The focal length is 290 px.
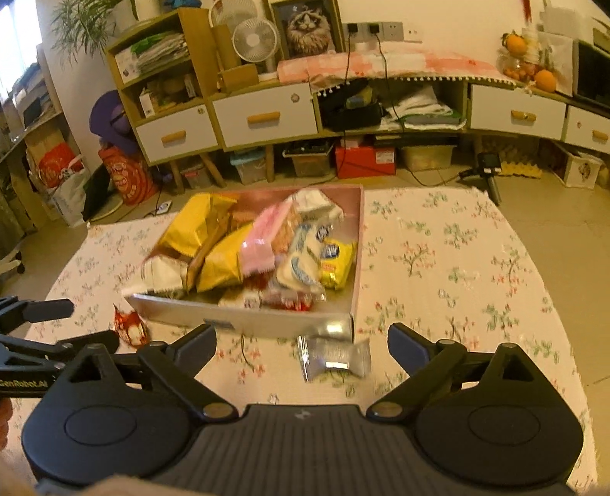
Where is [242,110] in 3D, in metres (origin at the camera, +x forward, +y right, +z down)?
(0.931, -0.221, -0.494)

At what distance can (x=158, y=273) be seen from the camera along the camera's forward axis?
0.901 feet

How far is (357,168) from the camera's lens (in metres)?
1.05

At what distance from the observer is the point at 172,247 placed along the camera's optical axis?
0.32m

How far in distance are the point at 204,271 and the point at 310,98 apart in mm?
813

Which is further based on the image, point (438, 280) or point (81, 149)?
point (81, 149)

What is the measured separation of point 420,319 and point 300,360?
0.12 meters

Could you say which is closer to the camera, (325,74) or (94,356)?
(94,356)

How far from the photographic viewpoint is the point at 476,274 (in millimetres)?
278

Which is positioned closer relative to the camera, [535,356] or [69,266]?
[535,356]

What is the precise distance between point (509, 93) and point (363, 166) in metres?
0.64

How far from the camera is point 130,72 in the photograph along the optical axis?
83.3cm

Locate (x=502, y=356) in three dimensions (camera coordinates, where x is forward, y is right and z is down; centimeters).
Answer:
(7.0, 6.3, 3.3)

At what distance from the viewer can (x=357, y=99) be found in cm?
84.3

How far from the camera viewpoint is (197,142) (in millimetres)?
1034

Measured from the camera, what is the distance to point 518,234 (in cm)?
72.2

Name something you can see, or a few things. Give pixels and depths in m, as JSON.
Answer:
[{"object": "silver packet", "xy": [335, 358], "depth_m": 0.225}]

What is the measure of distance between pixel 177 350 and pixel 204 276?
192 mm
